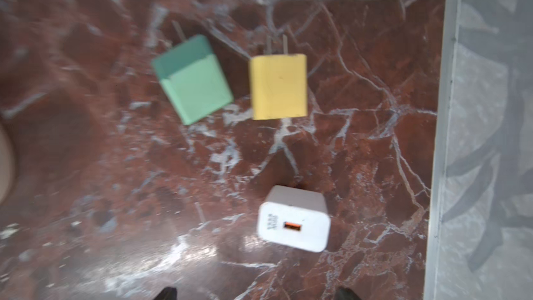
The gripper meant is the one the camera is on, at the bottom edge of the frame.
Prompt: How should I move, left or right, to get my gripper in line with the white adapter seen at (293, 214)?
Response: Right

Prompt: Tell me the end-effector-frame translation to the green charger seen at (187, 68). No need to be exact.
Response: Left 0.05 m, up 0.08 m, forward 0.10 m

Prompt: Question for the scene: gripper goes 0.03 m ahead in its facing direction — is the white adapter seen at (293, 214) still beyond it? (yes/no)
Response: Yes

